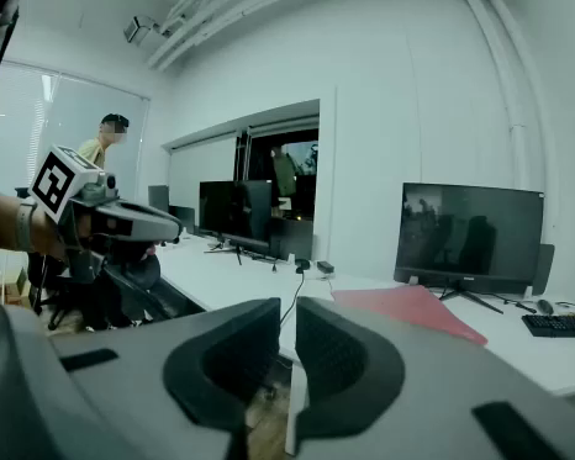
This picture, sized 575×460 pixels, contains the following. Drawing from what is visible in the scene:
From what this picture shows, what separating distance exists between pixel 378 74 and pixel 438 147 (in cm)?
55.3

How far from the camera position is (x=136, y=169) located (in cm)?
191.2

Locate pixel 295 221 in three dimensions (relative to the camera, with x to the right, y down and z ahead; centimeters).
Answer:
(4.6, -4.9, 105.8)

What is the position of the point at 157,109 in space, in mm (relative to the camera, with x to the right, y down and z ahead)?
(-1750, -1556, 1873)

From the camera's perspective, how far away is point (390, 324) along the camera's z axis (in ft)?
0.243

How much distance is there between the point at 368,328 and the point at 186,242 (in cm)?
156.3

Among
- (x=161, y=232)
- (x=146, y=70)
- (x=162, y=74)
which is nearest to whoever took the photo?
(x=161, y=232)

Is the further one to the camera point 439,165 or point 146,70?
point 146,70

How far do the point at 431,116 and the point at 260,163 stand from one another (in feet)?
4.335

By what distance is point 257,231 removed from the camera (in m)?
1.015

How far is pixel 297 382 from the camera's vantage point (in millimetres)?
470

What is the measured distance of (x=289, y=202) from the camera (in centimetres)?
147.4

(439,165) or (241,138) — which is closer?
(439,165)

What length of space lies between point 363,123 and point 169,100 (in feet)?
8.526

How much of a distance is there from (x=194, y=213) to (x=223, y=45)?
188.1 cm

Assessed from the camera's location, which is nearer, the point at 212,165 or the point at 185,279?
the point at 185,279

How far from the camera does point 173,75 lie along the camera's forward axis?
185.0 centimetres

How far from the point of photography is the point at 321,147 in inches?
40.35

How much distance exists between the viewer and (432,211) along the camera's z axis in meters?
0.620

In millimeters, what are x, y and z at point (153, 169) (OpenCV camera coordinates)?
(-1792, -766, 2095)

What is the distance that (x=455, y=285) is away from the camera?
65.9 cm

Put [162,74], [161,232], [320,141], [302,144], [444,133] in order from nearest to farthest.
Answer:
1. [161,232]
2. [444,133]
3. [320,141]
4. [302,144]
5. [162,74]

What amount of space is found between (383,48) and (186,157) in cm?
223.1
